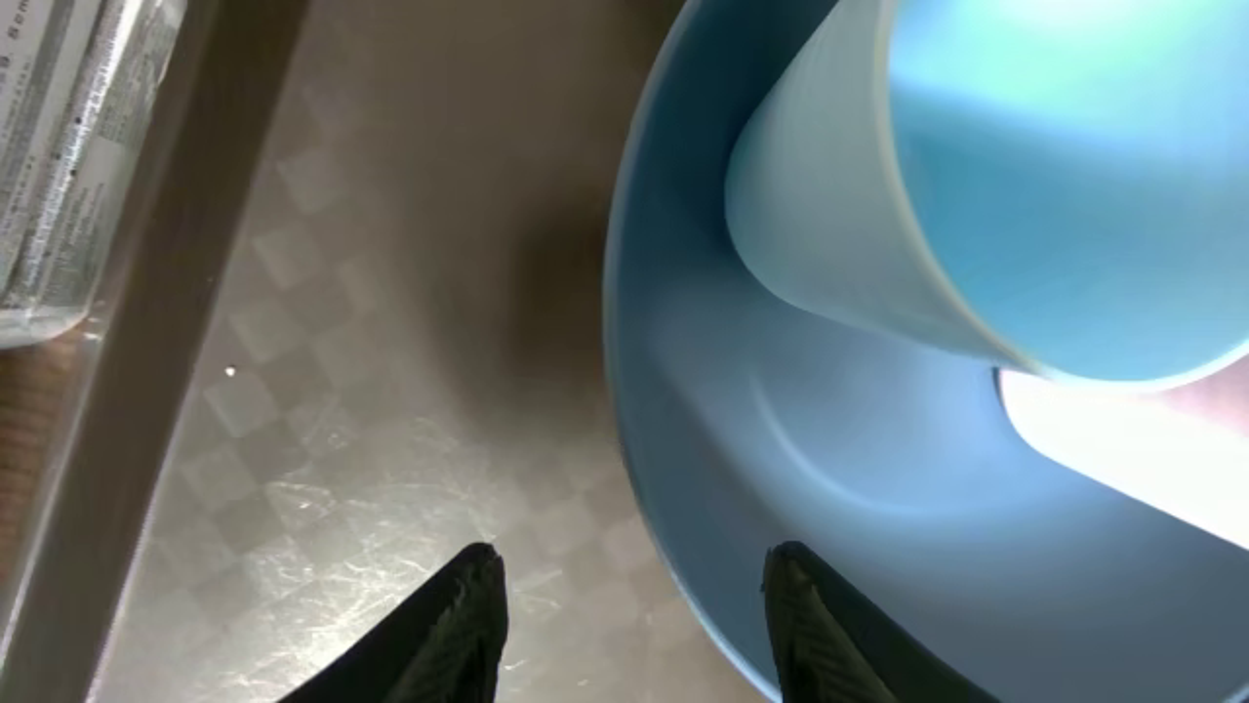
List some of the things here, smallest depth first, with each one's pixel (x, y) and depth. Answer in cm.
- clear plastic package: [80, 79]; 10.7 cm
- blue plate: [752, 422]; 16.0 cm

